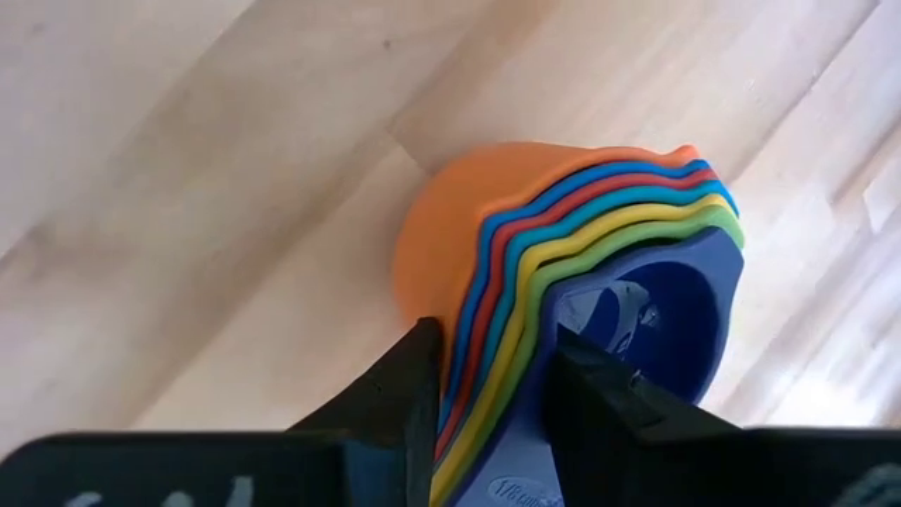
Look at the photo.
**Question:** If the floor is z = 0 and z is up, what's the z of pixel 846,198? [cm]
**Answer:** 0.0 cm.

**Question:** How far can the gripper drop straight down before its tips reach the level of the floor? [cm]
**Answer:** 5.6 cm.

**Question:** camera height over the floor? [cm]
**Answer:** 14.1 cm.

